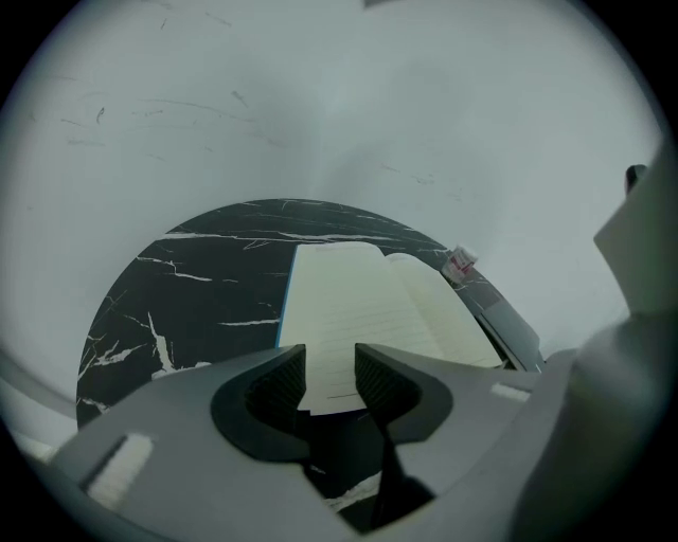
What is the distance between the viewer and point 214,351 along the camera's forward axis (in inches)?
3.75

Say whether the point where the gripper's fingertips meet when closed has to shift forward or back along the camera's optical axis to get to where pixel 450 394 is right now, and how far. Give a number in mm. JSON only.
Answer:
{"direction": "back", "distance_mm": 69}

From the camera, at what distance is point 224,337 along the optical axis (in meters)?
0.11

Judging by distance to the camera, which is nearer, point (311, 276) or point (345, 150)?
point (311, 276)

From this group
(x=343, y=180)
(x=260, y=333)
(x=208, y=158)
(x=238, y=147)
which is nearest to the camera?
(x=260, y=333)

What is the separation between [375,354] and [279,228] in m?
0.26

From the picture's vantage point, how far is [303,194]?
56.7 cm

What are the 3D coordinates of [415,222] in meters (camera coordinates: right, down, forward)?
(0.291, -0.174, 0.553)

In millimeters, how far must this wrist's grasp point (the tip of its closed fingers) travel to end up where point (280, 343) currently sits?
56

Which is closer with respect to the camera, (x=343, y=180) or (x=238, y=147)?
(x=238, y=147)

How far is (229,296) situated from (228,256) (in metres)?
0.07

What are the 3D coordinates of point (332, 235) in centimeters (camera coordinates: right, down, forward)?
(-1.2, -6.7, 31.4)

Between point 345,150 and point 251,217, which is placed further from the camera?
point 345,150

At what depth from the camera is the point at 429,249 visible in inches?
17.25

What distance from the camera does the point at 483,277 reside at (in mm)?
422

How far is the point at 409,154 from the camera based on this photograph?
1.470ft

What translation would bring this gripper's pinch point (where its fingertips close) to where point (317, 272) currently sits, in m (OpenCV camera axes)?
(-0.034, -0.049, 0.086)

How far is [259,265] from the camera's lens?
7.33 inches

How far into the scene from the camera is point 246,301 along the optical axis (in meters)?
0.14

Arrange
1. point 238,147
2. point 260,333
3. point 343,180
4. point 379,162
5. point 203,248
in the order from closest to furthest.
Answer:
point 260,333 < point 203,248 < point 238,147 < point 379,162 < point 343,180

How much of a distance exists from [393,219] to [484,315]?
0.45 meters

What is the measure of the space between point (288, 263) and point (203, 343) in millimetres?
134

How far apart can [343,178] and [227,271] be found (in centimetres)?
55.1

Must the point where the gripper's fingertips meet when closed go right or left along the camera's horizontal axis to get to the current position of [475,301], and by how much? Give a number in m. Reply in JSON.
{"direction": "right", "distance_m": 0.288}

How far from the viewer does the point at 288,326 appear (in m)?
0.13

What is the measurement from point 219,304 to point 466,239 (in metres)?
0.71

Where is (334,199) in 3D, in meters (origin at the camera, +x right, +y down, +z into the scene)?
(-0.016, -0.281, 0.614)
